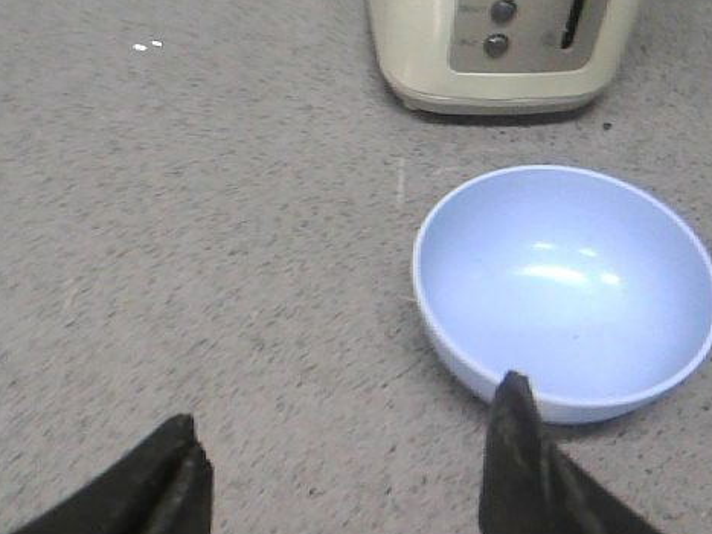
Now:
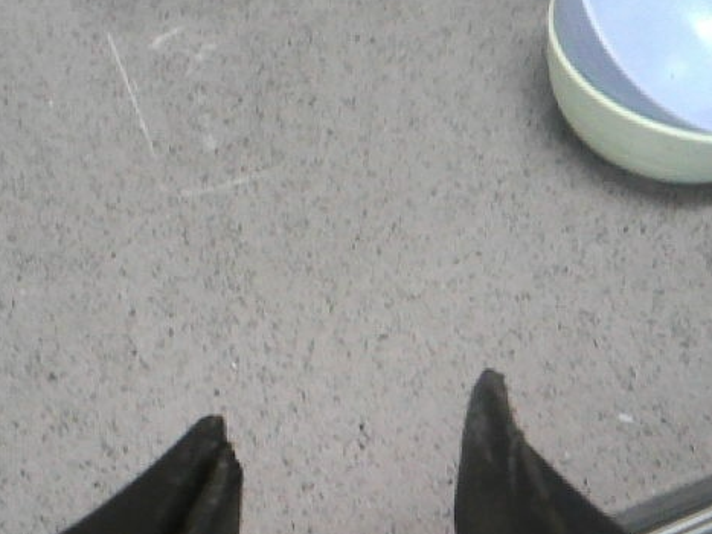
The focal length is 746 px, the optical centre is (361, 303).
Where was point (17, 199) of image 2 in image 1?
[310, 307]
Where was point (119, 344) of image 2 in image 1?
[378, 477]
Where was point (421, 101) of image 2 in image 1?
hidden
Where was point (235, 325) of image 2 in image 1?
hidden
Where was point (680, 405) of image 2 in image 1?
out of view
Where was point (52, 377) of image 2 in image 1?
[314, 492]
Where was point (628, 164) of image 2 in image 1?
out of view
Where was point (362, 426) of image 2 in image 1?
out of view
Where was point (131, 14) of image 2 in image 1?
[436, 153]
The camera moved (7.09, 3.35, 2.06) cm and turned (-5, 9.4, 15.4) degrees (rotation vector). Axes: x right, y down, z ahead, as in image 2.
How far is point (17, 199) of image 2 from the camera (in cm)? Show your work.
Match in image 1: (310, 307)
Lens distortion: small
Without the rotation = (310, 307) rotated by (5, -9.4, -15.4) degrees = (180, 272)
Parallax in x = 180 - 17 = 163 px
Pixels from centre = 180 - 361 = -181 px
Depth = (focal length * move right - pixels from centre * move ahead) / parallax = (746 * 7.09 - (-181) * 2.06) / 163 = (5289.14 - (-372.86)) / 163 = 5662 / 163 = 34.7 cm
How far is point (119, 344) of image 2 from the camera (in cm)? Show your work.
Match in image 1: (378, 477)
Lens distortion: small
Without the rotation = (378, 477) rotated by (5, -9.4, -15.4) degrees = (294, 417)
Parallax in x = 294 - 119 = 175 px
Pixels from centre = 294 - 361 = -67 px
Depth = (focal length * move right - pixels from centre * move ahead) / parallax = (746 * 7.09 - (-67) * 2.06) / 175 = (5289.14 - (-138.02)) / 175 = 5427.16 / 175 = 31.0 cm
